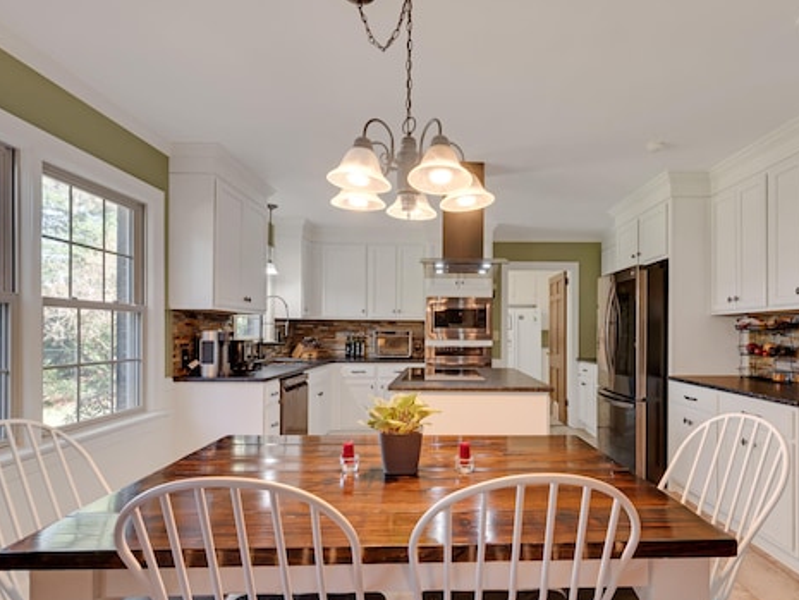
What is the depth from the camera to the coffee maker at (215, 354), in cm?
349.8
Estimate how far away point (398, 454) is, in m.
1.51
